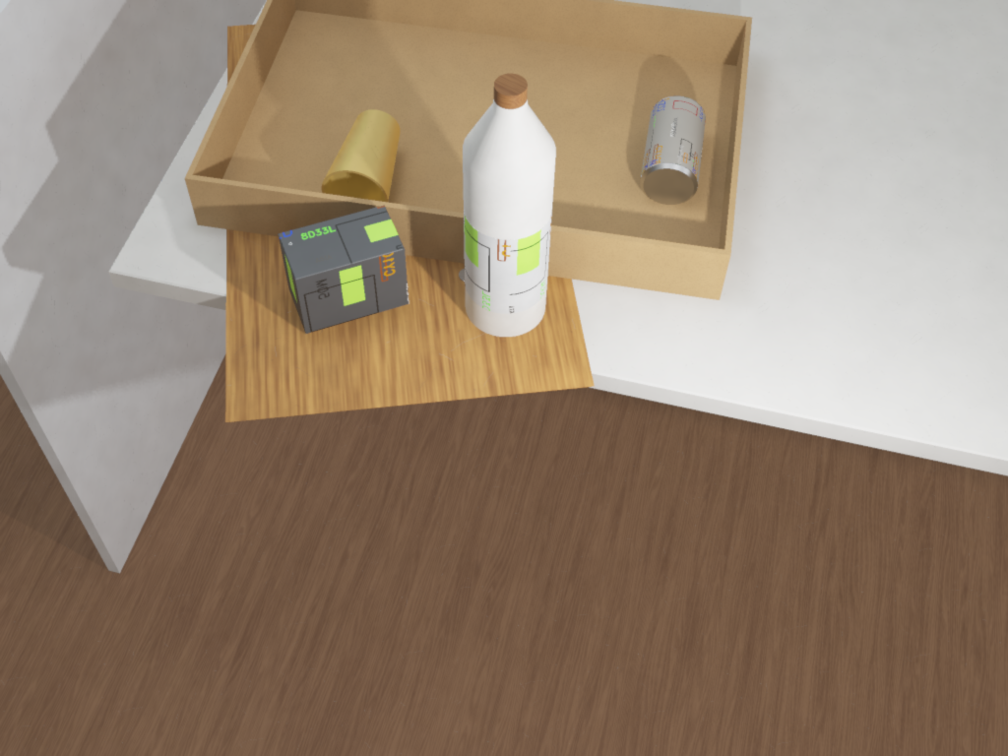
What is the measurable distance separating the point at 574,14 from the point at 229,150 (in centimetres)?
46.9

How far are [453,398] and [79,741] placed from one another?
1.022m

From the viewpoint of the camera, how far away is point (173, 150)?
1.910 m

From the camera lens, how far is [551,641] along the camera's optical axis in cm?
198.7

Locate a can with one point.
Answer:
(673, 151)

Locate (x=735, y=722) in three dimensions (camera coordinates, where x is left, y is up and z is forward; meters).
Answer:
(-0.365, -0.542, 1.912)

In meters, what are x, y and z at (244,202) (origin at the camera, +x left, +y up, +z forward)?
(0.288, 0.195, 1.349)

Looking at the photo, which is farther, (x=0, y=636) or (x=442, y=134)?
(x=0, y=636)

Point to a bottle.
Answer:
(507, 213)

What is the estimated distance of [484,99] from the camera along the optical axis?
1.521 m

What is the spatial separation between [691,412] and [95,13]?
1.229 meters

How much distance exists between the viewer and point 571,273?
4.423 ft

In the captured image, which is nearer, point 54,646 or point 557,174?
point 557,174

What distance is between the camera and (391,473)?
216.7 cm

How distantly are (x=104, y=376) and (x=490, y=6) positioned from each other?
2.646 ft

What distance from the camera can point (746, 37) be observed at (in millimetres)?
1487

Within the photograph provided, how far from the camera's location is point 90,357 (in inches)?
70.10

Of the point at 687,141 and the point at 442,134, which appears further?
the point at 442,134

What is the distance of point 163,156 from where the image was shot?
1.881 metres
